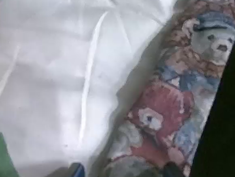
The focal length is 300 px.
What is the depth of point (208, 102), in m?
0.200
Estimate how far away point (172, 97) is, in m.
0.195
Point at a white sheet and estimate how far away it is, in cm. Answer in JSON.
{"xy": [66, 7], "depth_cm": 23.4}
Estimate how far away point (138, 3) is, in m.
0.245
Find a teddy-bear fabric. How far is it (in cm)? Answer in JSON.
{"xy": [179, 97], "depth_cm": 19.6}
